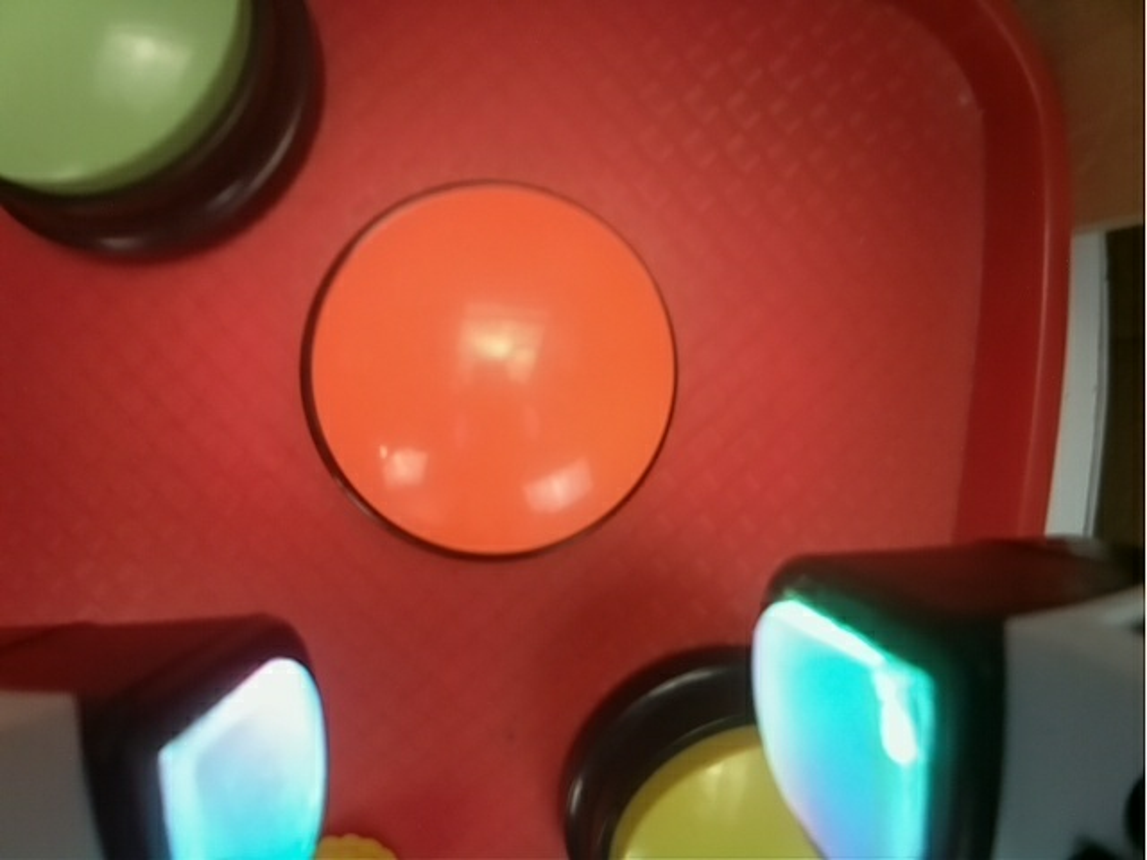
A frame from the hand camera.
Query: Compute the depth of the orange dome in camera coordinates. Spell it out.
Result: Twelve centimetres.
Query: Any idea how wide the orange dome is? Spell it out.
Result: Seven centimetres.
